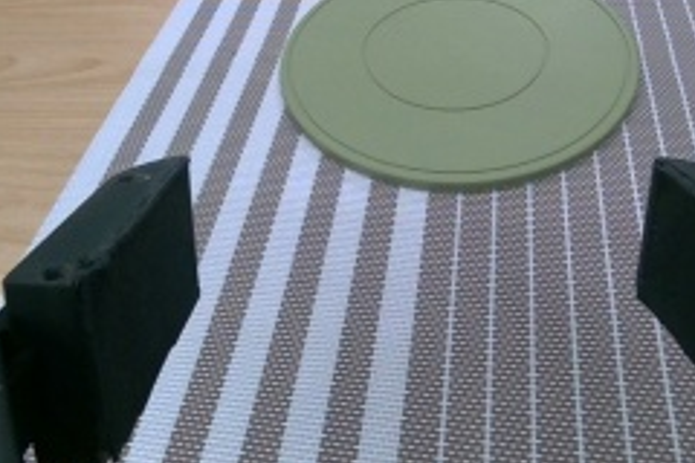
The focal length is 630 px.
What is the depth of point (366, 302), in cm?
21.1
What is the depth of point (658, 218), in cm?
8.7
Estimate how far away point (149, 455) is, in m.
0.184
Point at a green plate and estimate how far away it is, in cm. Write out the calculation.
Location: (458, 73)
Edge pixels: (282, 75), (638, 75)
Apparent size = 638 − 282 = 356 px
True size ≈ 15.6 cm
Depth = focal length × true size / apparent size = 630 × 15.6 / 356 = 27.6 cm
